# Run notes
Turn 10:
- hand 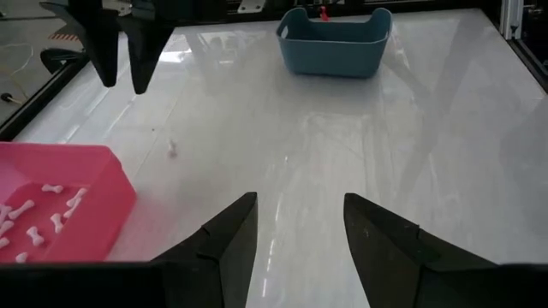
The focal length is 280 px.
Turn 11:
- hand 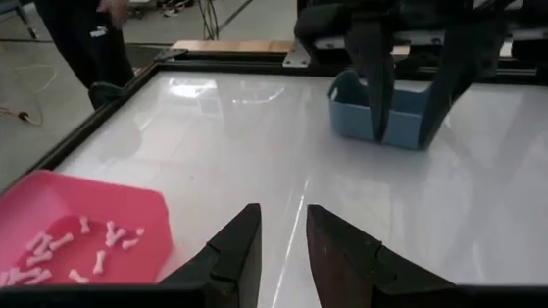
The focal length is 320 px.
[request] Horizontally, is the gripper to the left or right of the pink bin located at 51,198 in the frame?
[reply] Right.
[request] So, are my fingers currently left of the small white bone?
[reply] No.
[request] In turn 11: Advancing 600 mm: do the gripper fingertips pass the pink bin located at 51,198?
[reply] Yes.
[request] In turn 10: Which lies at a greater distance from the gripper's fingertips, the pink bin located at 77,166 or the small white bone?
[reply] The small white bone.
